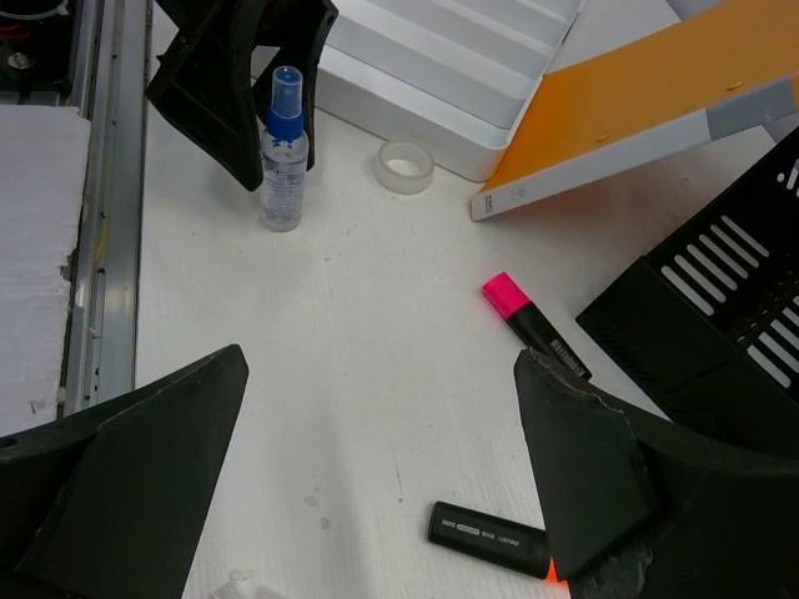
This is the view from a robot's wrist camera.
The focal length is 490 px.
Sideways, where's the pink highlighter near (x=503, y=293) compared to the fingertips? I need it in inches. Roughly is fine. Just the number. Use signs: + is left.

-3

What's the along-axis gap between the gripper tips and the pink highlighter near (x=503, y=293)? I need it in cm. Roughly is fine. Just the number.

17

